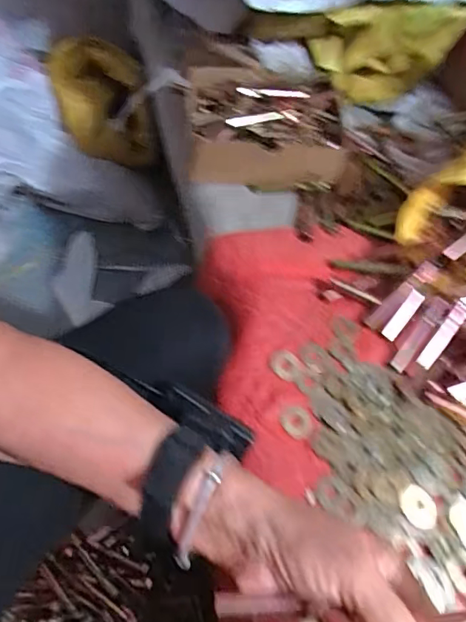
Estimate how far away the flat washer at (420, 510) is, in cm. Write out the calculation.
Edge pixels: (403, 489), (433, 528)
Real size ≈ 3.8 cm
Size in pixels = √((433 − 403)² + (528 − 489)²) = 49 px
Focal length ≈ 480 px
Depth = focal length × real size / size in pixels = 480 × 3.8 / 49 = 37.2 cm
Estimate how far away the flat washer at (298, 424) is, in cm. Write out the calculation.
Edge pixels: (296, 405), (296, 439)
Real size ≈ 2.8 cm
Size in pixels = 439 − 405 = 34 px
Depth = focal length × real size / size in pixels = 480 × 2.8 / 34 = 39.5 cm
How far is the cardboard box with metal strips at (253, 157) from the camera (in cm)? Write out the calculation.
Edge pixels: (192, 159), (349, 159)
Real size ≈ 19.7 cm
Size in pixels = 349 − 192 = 157 px
Depth = focal length × real size / size in pixels = 480 × 19.7 / 157 = 60.2 cm
